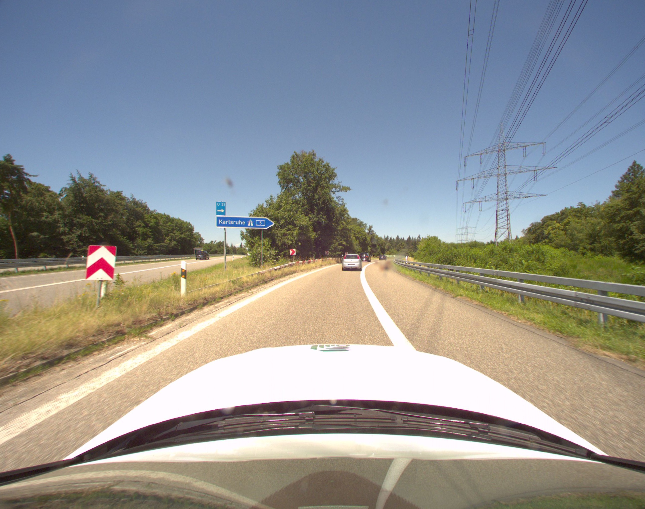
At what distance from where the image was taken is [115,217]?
69.8 m

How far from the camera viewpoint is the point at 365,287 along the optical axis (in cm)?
1032

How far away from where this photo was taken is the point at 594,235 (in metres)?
51.2

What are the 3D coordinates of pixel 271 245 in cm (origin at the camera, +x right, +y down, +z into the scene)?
(-510, -65, 2225)

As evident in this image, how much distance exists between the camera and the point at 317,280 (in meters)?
12.8

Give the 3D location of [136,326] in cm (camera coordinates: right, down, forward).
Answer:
(-344, 131, 436)

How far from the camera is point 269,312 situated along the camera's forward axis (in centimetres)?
592

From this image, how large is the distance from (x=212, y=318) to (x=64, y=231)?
73.8 m

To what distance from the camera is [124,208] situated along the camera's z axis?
250 feet

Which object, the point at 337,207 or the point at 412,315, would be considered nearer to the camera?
the point at 412,315

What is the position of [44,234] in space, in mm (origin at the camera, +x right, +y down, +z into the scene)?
(-63452, -4025, 54124)

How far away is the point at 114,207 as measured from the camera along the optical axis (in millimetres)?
61137

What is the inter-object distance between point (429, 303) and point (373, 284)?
4.21 meters

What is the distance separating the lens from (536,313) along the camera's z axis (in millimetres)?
5514

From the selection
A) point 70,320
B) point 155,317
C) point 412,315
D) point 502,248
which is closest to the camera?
point 70,320

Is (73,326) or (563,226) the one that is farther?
(563,226)

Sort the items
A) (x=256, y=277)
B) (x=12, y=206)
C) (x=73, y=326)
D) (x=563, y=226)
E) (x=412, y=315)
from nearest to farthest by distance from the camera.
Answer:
1. (x=73, y=326)
2. (x=412, y=315)
3. (x=256, y=277)
4. (x=12, y=206)
5. (x=563, y=226)

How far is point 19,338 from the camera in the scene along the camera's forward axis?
3.17 metres

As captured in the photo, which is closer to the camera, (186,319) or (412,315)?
(186,319)

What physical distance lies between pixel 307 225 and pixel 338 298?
20.2 meters

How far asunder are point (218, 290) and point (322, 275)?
8416 millimetres

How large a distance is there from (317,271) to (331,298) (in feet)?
36.4

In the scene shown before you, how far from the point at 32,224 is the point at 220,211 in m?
63.6
